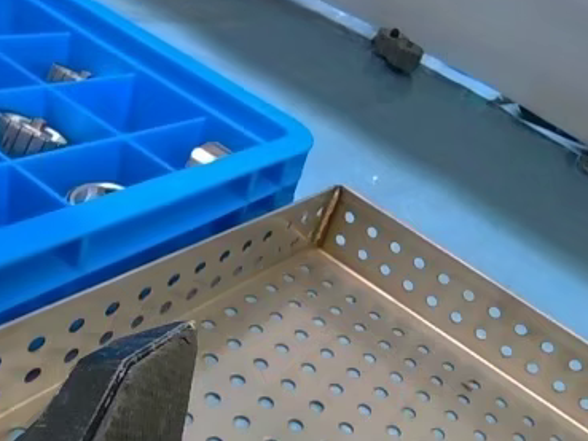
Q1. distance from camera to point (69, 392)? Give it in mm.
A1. about 73 mm

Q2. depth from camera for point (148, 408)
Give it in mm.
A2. about 79 mm

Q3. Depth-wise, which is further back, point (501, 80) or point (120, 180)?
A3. point (501, 80)

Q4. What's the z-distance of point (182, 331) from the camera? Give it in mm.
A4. about 94 mm

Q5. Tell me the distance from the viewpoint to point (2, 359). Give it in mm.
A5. about 187 mm

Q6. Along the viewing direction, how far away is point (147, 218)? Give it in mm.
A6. about 231 mm

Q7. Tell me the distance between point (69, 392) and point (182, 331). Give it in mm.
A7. about 23 mm

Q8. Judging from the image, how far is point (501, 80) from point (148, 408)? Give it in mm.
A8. about 635 mm

